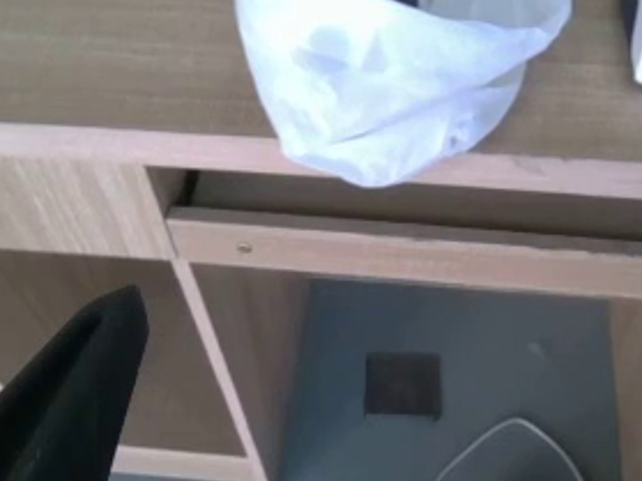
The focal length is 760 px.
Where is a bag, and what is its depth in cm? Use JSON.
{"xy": [390, 37], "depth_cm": 37.4}
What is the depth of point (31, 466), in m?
0.09
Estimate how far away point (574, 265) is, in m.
0.55
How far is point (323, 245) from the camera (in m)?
0.57
